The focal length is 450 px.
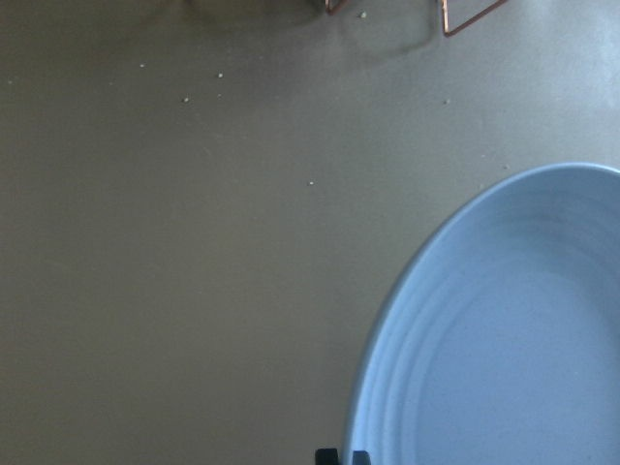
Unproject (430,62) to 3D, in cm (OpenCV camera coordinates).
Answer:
(8.2, -11.8, 30.7)

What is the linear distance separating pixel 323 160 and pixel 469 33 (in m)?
0.152

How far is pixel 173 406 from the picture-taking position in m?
0.234

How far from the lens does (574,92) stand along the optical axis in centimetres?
36.3

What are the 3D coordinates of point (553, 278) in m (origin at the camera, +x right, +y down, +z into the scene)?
(0.106, 0.019, 0.197)

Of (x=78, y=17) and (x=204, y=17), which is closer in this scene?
(x=78, y=17)

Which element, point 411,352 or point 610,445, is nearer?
point 411,352

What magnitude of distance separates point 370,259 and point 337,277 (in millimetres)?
26

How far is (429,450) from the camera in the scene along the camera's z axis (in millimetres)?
175

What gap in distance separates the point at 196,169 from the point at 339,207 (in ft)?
0.291

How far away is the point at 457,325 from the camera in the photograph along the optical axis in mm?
181

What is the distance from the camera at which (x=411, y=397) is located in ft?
0.569

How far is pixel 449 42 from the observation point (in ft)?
1.030

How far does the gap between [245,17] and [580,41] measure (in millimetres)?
284

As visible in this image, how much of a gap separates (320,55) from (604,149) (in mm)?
264

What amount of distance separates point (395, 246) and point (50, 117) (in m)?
0.206

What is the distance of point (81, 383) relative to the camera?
218mm

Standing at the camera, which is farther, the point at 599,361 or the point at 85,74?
the point at 85,74

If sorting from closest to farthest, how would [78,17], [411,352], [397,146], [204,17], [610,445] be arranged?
[411,352]
[610,445]
[78,17]
[204,17]
[397,146]

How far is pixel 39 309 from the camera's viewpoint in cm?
21.2

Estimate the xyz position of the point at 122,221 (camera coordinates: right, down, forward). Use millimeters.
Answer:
(-95, -7, 228)

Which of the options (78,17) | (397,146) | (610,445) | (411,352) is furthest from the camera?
(397,146)

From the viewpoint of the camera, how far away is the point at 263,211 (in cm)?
25.8
